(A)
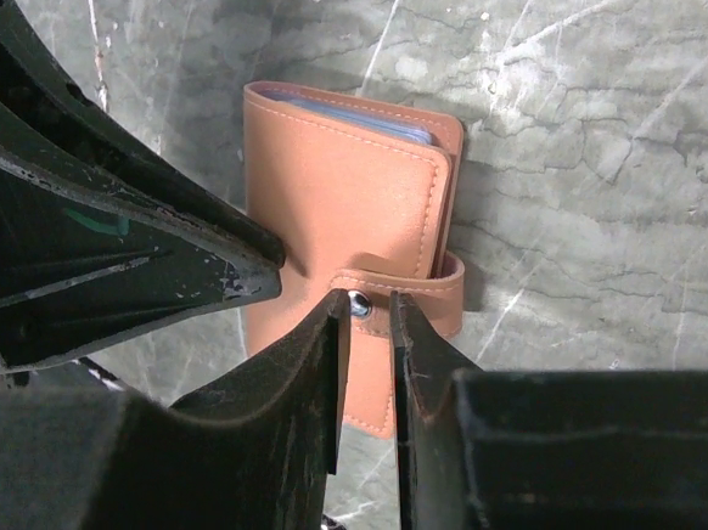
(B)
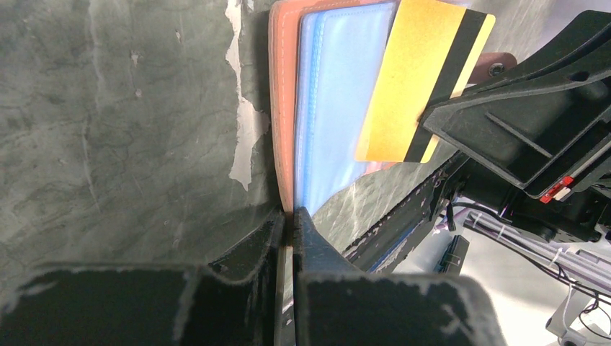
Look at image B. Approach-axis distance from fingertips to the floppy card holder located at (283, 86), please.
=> Something like 11mm.
